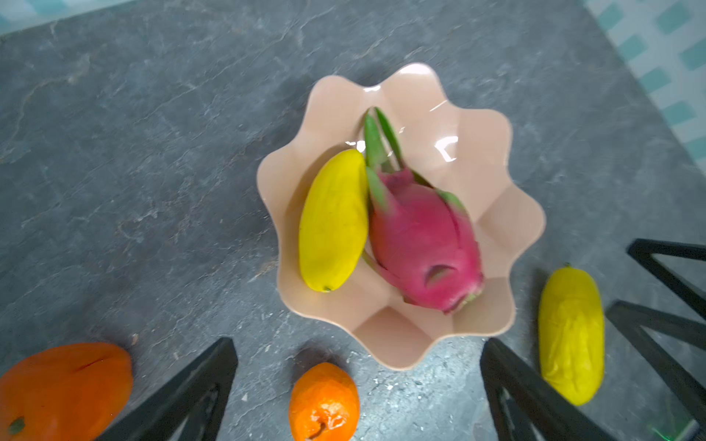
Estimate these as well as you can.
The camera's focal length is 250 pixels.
pixel of the dragon fruit: [420, 236]
fruit bowl position in the image: [477, 126]
